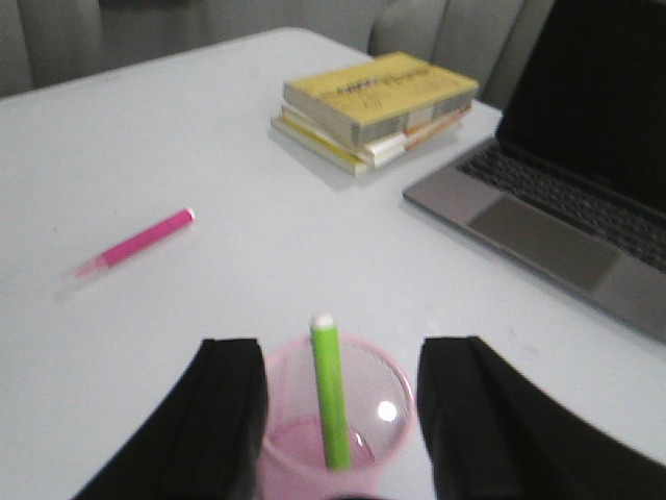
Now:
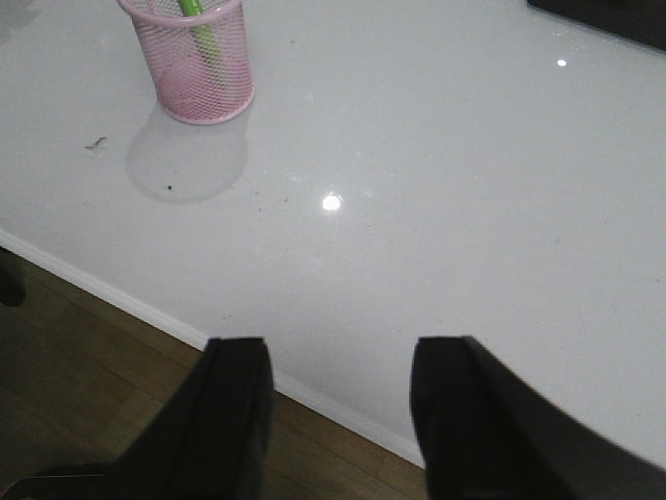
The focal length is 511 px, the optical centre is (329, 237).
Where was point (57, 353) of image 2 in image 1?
out of view
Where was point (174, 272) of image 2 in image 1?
out of view
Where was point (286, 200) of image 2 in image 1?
out of view
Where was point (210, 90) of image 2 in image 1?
out of view
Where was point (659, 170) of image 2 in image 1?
out of view
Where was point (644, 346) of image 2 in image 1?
out of view
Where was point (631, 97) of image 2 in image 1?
out of view
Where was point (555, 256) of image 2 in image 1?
out of view
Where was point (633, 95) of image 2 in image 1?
out of view
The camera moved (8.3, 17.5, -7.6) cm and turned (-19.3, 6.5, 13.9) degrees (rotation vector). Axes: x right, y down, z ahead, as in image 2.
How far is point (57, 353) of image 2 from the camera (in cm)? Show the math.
Match in image 1: out of view, so can't triangulate
Estimated depth ≈ 95.5 cm
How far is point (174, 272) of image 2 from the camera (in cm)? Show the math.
Match in image 1: out of view, so can't triangulate
Estimated depth ≈ 35.7 cm
